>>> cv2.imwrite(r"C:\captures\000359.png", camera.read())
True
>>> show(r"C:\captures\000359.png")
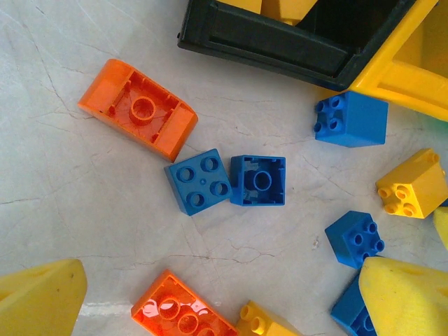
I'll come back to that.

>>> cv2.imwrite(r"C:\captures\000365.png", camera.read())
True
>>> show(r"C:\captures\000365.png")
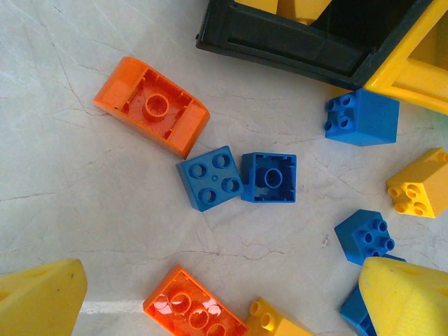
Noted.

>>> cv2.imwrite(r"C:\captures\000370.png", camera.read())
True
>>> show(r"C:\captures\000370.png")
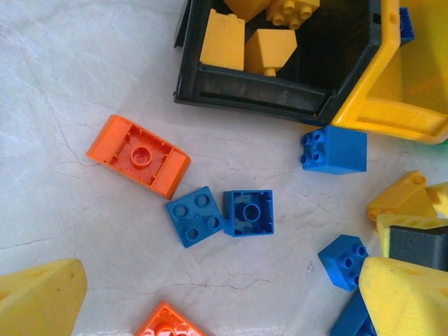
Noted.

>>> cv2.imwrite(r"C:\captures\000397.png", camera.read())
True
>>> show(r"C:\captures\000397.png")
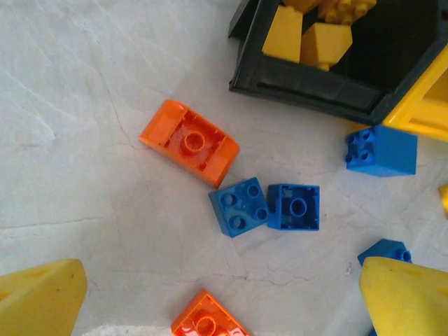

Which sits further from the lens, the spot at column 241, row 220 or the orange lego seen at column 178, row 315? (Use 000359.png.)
spot at column 241, row 220

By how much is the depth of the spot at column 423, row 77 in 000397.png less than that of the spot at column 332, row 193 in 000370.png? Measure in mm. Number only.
63

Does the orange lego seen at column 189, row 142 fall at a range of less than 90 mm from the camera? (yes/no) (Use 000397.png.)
No

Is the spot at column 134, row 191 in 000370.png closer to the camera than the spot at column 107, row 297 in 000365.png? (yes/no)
No

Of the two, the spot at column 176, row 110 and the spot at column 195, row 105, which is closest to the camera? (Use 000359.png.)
spot at column 176, row 110

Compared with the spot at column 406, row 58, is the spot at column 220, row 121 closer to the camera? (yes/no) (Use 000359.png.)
Yes

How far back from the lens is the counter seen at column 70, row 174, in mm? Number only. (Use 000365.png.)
157

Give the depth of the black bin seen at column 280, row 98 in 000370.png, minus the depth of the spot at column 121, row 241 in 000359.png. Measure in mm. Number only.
27

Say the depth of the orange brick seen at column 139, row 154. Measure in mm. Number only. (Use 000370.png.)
177

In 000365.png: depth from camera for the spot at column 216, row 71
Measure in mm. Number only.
187

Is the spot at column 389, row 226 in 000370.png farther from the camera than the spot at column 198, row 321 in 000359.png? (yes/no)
Yes

